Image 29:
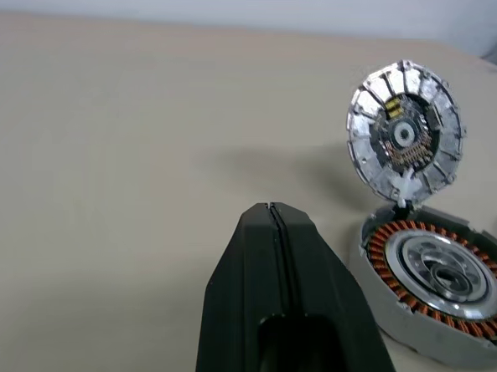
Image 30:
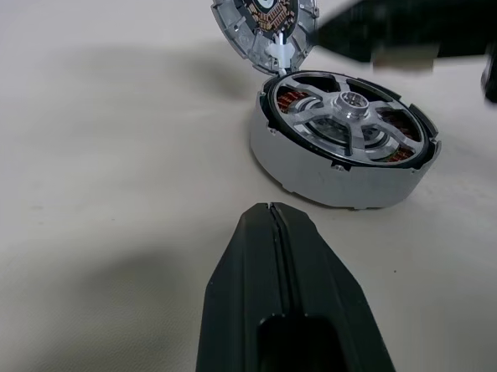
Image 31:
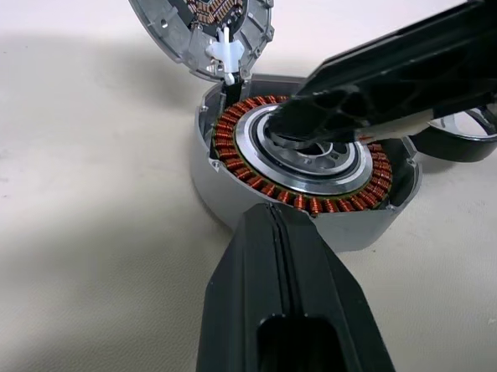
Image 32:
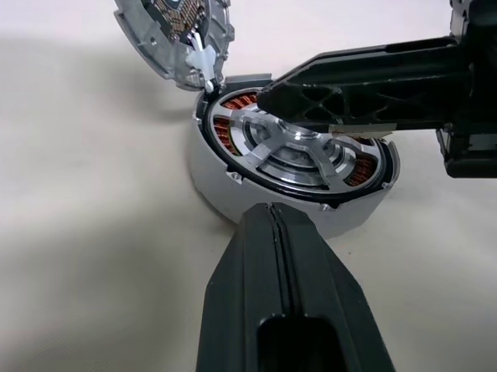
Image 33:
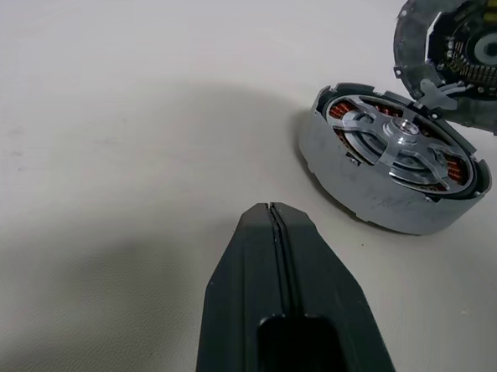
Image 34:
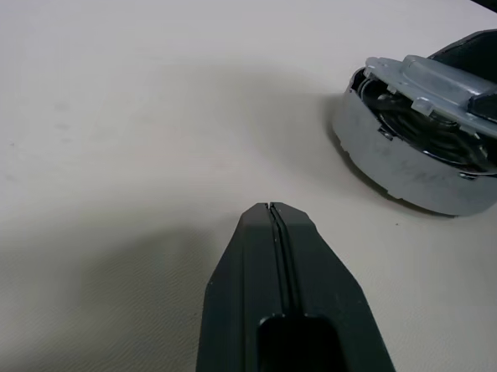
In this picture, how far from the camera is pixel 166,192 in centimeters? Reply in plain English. It's roughly 12.7 centimeters from the lens.
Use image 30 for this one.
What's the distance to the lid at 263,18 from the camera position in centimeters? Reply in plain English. Maybe 17.9 centimeters.
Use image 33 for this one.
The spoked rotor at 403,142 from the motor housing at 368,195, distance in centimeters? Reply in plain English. Around 3.5 centimeters, point to point.
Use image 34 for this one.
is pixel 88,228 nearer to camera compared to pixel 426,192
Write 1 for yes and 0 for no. 1
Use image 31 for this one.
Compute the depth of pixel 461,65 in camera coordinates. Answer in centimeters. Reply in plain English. Approximately 8.4 centimeters.
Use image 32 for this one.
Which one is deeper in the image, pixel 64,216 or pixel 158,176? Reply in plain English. I think pixel 158,176.
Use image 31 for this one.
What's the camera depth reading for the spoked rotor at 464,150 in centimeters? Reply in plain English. About 16.4 centimeters.
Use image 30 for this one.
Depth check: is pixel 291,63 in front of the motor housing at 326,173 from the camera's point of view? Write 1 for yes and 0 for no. 0
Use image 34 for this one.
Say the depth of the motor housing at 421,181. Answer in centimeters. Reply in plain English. 14.4 centimeters from the camera.
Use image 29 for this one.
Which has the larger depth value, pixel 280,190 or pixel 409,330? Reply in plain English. Pixel 280,190 is deeper.
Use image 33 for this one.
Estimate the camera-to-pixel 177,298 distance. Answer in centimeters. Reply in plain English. Somewhere near 10.6 centimeters.
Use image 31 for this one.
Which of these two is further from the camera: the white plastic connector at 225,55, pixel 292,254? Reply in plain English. That's the white plastic connector at 225,55.
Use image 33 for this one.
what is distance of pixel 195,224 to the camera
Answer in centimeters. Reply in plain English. It's roughly 12.8 centimeters from the lens.
